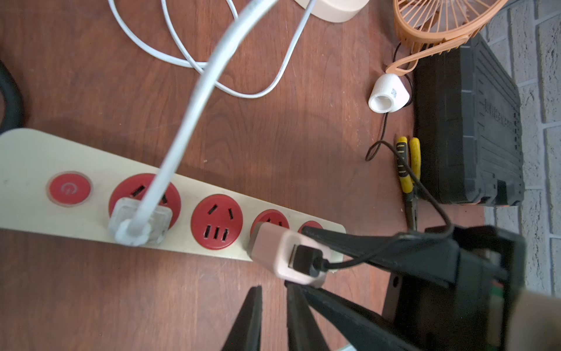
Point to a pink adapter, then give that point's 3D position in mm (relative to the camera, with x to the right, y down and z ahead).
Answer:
(273, 252), at (-2, 39, 114)

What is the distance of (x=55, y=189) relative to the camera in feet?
0.314

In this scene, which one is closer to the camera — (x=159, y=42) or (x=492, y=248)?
(x=492, y=248)

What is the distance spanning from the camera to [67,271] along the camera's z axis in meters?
0.117

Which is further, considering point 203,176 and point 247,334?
point 203,176

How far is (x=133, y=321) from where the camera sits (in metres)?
0.133

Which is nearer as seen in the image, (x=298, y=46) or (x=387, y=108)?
(x=298, y=46)

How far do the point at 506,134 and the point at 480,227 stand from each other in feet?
1.305

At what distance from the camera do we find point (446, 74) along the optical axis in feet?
0.994

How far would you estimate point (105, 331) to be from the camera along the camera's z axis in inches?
4.93

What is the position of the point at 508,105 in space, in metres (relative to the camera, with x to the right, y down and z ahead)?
(0.443, -0.135, 0.374)

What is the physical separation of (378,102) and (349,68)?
61 millimetres

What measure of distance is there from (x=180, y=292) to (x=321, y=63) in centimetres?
25.3

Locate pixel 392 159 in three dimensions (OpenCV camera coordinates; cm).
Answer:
(17.7, -3.0, 30.0)

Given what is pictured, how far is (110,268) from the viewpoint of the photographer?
0.127m

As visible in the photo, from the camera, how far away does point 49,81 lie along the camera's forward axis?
0.378 ft

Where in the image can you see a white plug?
(139,221)

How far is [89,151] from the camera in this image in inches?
4.05

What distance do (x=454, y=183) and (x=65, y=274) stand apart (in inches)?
16.83
